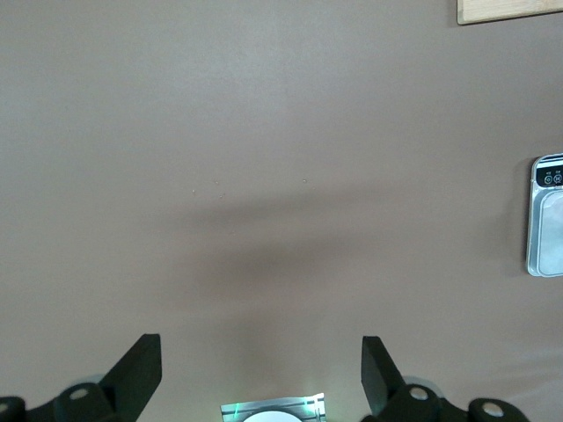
sensor-to-point x=269, y=364 distance:
62.2 centimeters
depth to point x=122, y=47:
47.1 centimeters
point x=267, y=50 depth:
47.9 centimeters
camera proximity point x=242, y=88 vs point x=147, y=322:
point x=242, y=88
camera-to-point x=184, y=295 distance:
57.8 centimeters
camera depth of point x=94, y=327:
58.9 centimeters
point x=94, y=327–point x=269, y=364 distance:
31.5 centimeters
